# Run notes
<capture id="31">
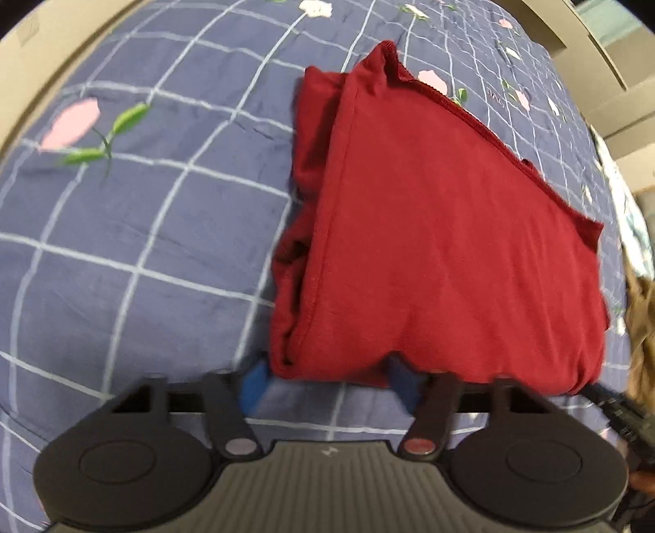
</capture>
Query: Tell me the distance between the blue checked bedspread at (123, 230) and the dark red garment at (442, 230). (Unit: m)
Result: Approximately 0.195 m.
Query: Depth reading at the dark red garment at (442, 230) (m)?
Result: Approximately 0.189 m.
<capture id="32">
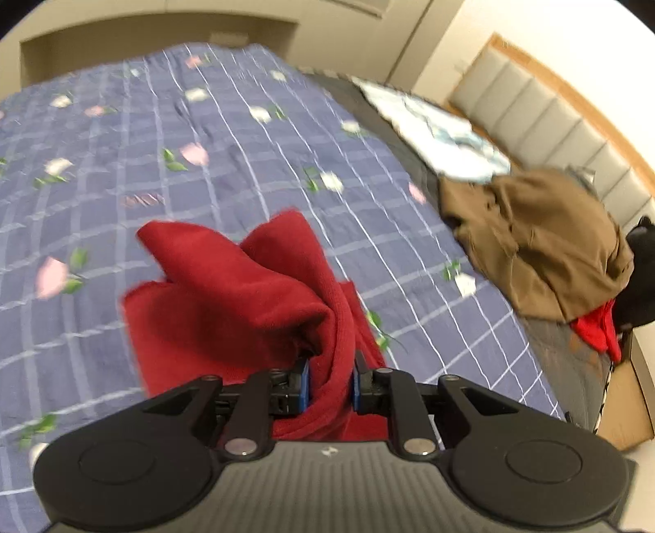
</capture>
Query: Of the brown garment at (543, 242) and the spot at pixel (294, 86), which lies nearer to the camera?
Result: The brown garment at (543, 242).
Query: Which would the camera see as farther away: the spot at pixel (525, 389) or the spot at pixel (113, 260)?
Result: The spot at pixel (525, 389).
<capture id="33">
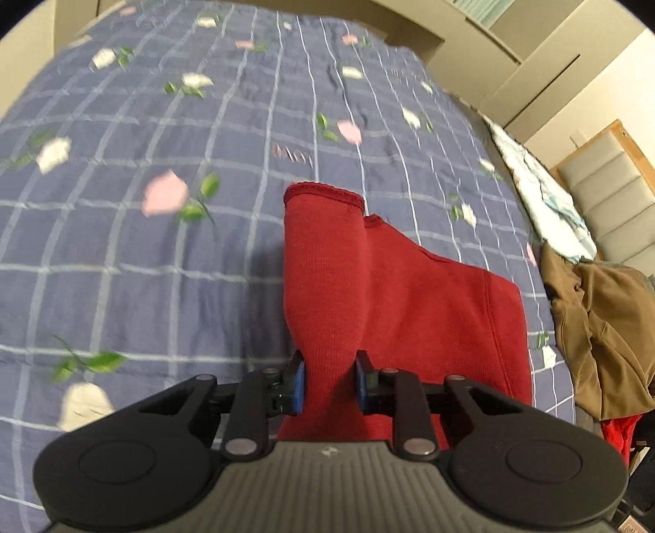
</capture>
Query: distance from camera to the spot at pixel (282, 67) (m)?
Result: Approximately 0.459 m.
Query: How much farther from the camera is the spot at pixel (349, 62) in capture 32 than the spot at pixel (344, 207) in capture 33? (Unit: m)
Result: 1.240 m.
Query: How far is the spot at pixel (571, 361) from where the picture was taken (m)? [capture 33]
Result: Approximately 0.419 m.
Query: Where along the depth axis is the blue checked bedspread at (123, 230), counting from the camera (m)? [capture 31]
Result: Approximately 0.139 m.
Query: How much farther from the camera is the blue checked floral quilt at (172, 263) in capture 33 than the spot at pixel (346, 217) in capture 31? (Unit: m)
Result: 0.066 m.
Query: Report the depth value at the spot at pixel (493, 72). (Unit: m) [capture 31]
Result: Approximately 0.394 m.
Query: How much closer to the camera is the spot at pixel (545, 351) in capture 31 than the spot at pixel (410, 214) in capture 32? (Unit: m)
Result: 0.304 m.
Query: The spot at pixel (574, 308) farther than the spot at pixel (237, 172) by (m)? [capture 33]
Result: Approximately 0.141 m.
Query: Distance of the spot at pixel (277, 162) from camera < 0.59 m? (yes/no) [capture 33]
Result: Yes.
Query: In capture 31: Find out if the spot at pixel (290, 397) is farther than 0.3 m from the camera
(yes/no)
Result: No.
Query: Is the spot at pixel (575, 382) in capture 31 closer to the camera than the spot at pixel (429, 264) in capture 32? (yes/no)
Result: Yes.
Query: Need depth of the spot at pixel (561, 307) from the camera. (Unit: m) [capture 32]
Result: Approximately 0.584 m.
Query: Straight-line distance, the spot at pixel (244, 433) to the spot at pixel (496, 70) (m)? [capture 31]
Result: Approximately 0.646 m.
